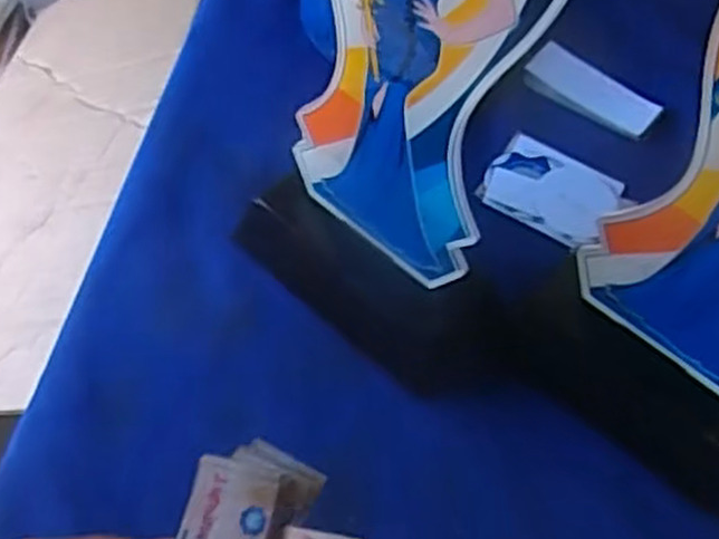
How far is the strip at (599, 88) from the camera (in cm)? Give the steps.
Opposite edges: (531, 58), (649, 129)
Physical span ≈ 8.4 cm
Span in pixels = √((649 - 531)² + (129 - 58)²) = 138 px
Focal length ≈ 870 px
Depth = focal length · physical span / span in pixels = 870 · 8.4 / 138 = 53.0 cm
